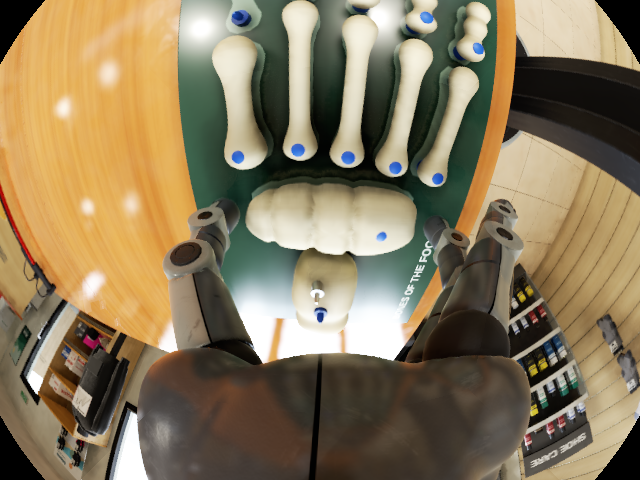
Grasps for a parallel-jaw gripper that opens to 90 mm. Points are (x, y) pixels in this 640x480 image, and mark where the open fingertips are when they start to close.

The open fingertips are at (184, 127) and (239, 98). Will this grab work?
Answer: No

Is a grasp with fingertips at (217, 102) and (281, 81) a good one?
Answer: Yes

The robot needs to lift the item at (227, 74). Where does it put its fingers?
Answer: [[220, 106], [274, 97]]

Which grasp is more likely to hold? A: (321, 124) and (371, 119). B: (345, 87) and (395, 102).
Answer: A

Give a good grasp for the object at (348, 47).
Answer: [[325, 88], [379, 95]]

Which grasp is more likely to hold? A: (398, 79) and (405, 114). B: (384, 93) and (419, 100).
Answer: B

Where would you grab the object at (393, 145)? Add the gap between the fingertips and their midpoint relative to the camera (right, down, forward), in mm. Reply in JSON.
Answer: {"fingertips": [[374, 100], [423, 114]], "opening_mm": 35, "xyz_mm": [52, -86, 119]}

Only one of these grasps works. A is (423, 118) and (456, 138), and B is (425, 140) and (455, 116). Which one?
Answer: A

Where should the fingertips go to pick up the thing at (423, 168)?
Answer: [[421, 115], [460, 133]]

